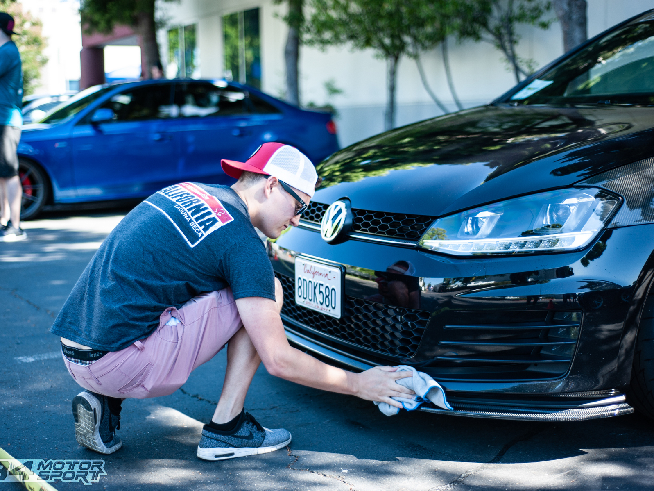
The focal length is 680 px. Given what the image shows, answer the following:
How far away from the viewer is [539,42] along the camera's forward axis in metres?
8.80

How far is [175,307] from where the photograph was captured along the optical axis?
218 cm

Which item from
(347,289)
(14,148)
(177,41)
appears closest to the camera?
(347,289)

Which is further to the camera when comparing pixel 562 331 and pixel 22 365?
pixel 22 365

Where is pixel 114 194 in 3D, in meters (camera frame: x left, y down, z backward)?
(2.24, -0.54, -7.07)

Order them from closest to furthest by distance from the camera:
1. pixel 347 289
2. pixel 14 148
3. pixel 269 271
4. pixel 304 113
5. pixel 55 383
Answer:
pixel 269 271, pixel 347 289, pixel 55 383, pixel 14 148, pixel 304 113

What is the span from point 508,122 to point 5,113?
176 inches

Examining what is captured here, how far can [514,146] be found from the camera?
259cm

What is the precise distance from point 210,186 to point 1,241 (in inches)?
174

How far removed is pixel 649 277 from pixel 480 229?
547 millimetres

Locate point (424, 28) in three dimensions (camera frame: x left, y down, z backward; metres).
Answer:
(-1.34, -2.97, -9.28)

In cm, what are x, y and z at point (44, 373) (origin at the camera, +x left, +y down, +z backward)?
(129, 59, -308)

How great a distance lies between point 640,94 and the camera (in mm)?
3102

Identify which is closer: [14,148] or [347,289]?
[347,289]

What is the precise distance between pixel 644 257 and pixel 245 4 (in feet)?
49.1

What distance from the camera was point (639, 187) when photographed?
87.8 inches

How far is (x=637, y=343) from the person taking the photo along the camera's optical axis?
2227 millimetres

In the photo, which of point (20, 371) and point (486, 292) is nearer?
point (486, 292)

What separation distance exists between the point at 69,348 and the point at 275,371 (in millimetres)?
675

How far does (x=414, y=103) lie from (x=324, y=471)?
31.1ft

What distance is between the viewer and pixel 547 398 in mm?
2191

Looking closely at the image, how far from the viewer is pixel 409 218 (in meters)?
2.43

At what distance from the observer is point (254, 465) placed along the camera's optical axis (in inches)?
91.2
